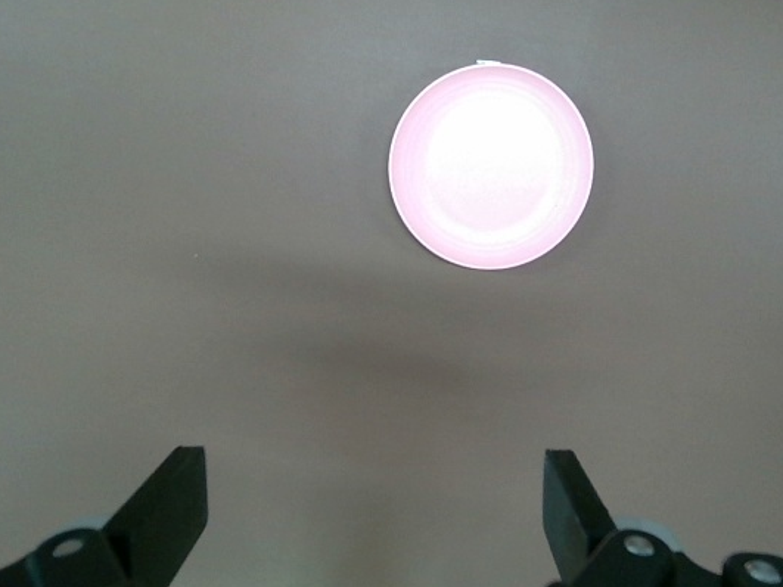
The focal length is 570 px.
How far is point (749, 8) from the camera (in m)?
0.548
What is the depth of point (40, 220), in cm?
58.7
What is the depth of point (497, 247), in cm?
57.5
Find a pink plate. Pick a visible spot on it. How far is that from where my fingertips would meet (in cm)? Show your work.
Where the fingertips would meet: pixel (377, 461), depth ≈ 16.4 cm
Pink plate: pixel (491, 146), depth ≈ 56.7 cm
Ahead = object depth - fingertip depth = 56.7 - 16.4 = 40.3 cm
Right of the fingertips ≈ 8.8 cm
Down from the fingertips ≈ -16.0 cm
Straight-line distance = √(ahead² + right² + down²) = √(40.3² + 8.8² + (-16.0)²) = 44.2 cm
